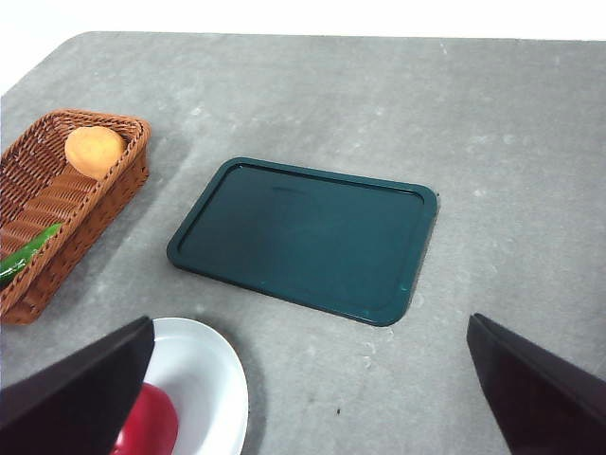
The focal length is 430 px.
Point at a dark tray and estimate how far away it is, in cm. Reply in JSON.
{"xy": [331, 242], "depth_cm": 43.2}
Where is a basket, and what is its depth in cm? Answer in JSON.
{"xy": [44, 191], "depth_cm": 57.3}
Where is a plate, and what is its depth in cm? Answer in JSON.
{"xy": [194, 365], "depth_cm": 38.2}
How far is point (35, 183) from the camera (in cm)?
57.2
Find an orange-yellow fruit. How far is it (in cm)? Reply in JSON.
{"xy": [93, 147], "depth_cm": 50.3}
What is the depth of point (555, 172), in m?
0.433
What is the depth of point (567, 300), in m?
0.356
